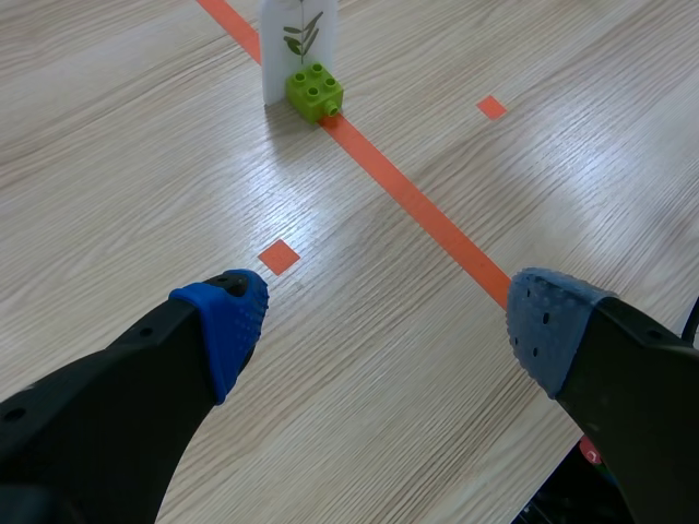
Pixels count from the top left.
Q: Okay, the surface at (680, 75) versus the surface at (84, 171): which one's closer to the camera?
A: Of the surface at (680, 75) and the surface at (84, 171), the one in front from the camera's view is the surface at (84, 171).
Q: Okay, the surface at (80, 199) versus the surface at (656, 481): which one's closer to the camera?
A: Of the surface at (80, 199) and the surface at (656, 481), the one in front from the camera's view is the surface at (656, 481).
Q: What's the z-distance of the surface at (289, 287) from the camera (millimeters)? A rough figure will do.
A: Looking through the camera, the surface at (289, 287) is about 275 mm away.
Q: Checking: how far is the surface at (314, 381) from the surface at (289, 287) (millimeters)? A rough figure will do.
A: Going straight from the surface at (314, 381) to the surface at (289, 287) covers 61 mm.
